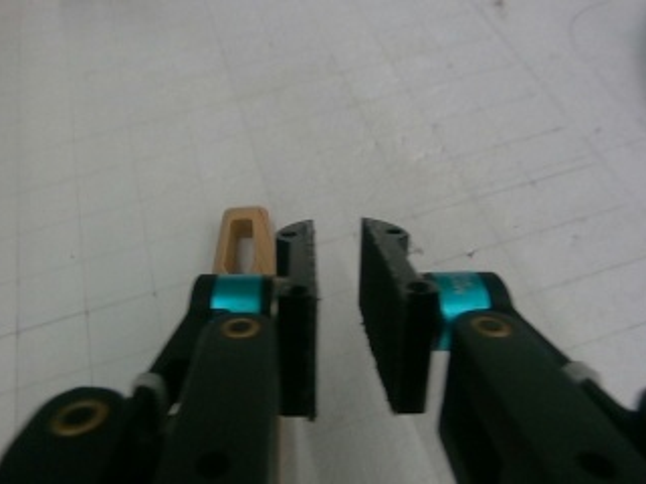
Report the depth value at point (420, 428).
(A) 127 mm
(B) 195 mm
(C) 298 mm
A

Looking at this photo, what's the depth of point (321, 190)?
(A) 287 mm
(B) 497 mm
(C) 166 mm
C

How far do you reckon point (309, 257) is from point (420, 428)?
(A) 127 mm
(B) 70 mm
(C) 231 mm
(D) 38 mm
B

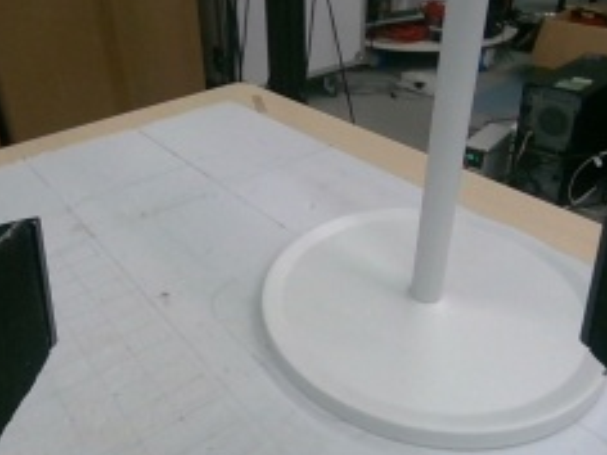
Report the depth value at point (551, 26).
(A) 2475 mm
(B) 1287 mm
A

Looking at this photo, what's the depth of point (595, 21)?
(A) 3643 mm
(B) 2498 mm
B

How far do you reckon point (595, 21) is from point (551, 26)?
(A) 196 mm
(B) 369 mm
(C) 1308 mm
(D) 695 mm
A

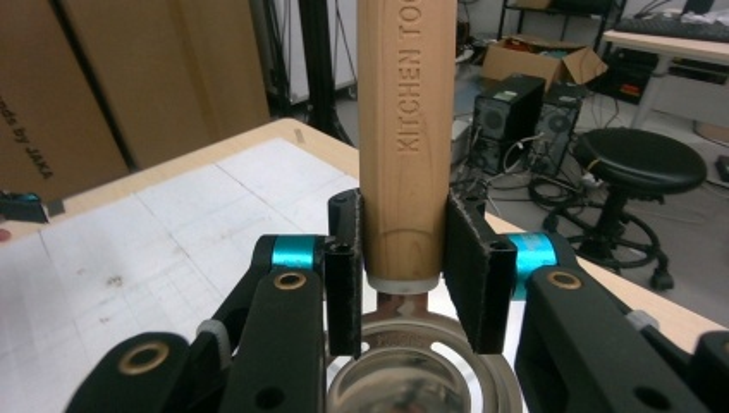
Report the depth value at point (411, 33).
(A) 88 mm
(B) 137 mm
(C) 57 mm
A

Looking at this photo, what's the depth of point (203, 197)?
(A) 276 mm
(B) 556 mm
B

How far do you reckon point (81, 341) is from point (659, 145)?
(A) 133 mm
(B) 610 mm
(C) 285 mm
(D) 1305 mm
D

